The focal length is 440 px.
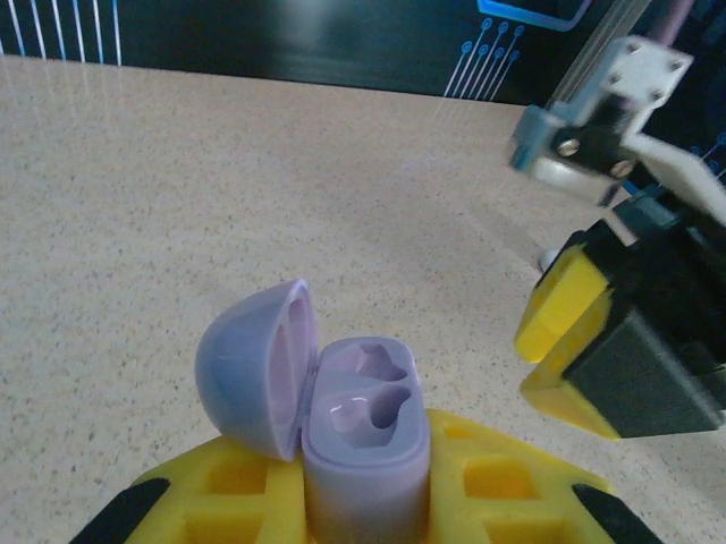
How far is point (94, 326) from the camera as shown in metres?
0.30

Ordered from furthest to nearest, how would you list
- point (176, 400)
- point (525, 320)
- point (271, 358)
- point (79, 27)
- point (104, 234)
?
1. point (79, 27)
2. point (104, 234)
3. point (176, 400)
4. point (525, 320)
5. point (271, 358)

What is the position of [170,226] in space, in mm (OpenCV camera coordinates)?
(-168, -40, 385)

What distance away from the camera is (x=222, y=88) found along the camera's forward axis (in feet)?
1.84

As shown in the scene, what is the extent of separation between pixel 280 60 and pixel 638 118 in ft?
1.83

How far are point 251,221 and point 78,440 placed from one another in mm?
228

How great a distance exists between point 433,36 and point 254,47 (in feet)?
0.90

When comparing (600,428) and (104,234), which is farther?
(104,234)

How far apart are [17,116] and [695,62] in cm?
91.7

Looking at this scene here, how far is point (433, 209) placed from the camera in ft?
1.74

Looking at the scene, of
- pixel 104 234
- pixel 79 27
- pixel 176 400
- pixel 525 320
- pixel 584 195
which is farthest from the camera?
pixel 79 27

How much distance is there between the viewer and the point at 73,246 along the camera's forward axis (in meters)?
0.34

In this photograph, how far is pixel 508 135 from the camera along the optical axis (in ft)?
2.44

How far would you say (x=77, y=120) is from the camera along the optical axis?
1.434 feet

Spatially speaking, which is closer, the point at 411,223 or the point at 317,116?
the point at 411,223

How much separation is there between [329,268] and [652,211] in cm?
27.7

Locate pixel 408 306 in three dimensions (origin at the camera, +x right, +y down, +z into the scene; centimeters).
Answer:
(4.3, 3.3, 41.2)

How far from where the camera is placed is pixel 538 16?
2.358ft

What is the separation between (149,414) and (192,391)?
1.15 inches

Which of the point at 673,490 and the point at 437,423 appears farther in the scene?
the point at 673,490

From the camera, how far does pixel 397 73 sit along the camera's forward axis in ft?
2.27

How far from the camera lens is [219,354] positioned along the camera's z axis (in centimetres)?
6.6

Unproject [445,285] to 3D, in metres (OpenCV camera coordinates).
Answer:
(0.083, 0.014, 0.446)
